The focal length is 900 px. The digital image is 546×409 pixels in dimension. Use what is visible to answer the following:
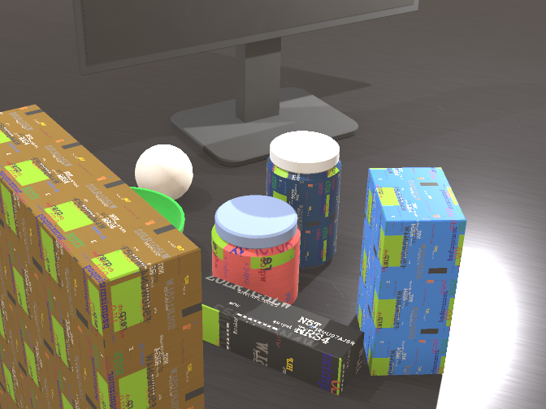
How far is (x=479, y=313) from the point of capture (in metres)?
0.88

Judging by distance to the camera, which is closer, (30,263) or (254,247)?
(30,263)

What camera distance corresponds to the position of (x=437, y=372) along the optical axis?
795 millimetres

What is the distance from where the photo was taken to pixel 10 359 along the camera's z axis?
2.003 ft

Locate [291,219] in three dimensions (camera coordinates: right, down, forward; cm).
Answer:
(1.7, 1.4, 84.0)

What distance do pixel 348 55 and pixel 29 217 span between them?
1061 mm

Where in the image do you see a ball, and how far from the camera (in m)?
[164,170], 1.008 m

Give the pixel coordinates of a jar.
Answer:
(308, 190)

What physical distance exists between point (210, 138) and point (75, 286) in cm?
74.0

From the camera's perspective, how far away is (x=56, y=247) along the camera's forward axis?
1.492 ft

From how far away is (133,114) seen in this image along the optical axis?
1258 millimetres

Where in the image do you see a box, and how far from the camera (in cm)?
(280, 335), 77.5 cm

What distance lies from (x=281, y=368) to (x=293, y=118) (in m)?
0.52

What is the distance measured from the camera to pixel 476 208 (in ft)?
3.45

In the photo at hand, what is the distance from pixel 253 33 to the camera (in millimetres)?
1149

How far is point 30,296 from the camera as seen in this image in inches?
20.59

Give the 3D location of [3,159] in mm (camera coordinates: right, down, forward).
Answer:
(-156, -26, 523)

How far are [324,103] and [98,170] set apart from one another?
2.618 ft
